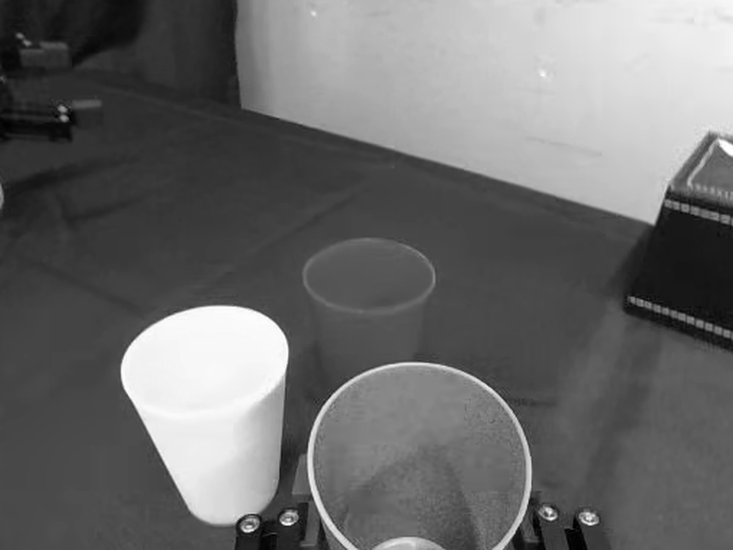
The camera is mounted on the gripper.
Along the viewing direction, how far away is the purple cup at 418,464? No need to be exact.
183 millimeters from the camera.
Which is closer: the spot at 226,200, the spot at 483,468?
The spot at 483,468 is nearer the lens.
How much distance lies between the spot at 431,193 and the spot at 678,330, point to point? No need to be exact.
My estimate is 249 millimeters.
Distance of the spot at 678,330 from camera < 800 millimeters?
Yes
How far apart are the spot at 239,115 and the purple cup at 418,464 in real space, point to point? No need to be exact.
About 611 millimeters, straight-line.
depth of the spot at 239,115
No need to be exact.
Close to 708 millimeters.
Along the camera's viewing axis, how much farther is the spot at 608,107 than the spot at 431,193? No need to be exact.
Depth difference is 189 millimeters.
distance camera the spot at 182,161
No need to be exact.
It's about 590 millimeters away.
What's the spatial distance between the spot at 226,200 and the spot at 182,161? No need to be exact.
It comes to 108 millimeters.
